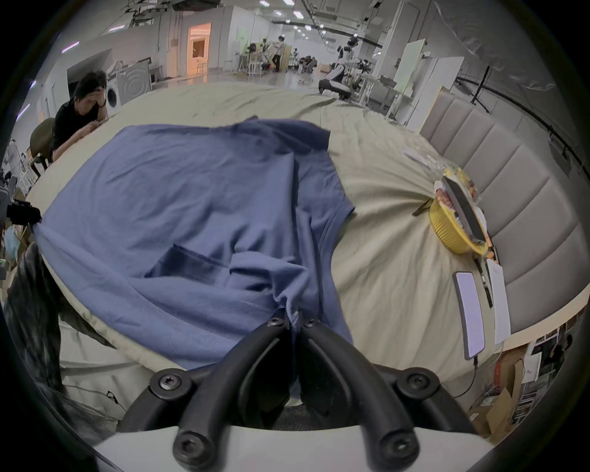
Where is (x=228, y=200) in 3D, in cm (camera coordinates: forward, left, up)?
(21.9, 8.9, 4.8)

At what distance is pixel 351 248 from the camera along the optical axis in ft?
0.70

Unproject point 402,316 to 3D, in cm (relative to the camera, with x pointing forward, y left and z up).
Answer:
(17.3, -13.1, -9.8)

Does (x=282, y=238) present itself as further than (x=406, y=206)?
No

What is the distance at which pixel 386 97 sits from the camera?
348.7 cm

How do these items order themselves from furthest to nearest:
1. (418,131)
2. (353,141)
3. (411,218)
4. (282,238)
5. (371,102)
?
(371,102) > (418,131) > (353,141) > (411,218) > (282,238)

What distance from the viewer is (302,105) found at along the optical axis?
1.715ft

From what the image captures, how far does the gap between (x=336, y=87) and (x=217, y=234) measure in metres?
3.91

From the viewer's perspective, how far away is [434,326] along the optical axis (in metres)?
0.17

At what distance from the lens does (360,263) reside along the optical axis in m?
0.20

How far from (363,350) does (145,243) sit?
0.895ft

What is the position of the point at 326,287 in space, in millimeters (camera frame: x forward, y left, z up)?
(177, -33, -54)

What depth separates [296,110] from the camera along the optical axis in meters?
0.47

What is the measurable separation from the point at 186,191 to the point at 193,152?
11.0 cm

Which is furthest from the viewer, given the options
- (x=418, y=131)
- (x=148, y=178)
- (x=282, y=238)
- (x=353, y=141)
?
(x=418, y=131)

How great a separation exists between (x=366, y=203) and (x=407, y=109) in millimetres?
3844

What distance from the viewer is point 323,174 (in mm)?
280

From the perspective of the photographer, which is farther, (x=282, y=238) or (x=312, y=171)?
(x=312, y=171)

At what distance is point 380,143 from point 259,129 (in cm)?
38.1

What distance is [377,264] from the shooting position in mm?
208

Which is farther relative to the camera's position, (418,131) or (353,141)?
(418,131)

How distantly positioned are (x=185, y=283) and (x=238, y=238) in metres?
0.07

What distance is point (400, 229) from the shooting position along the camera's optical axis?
25.4 cm
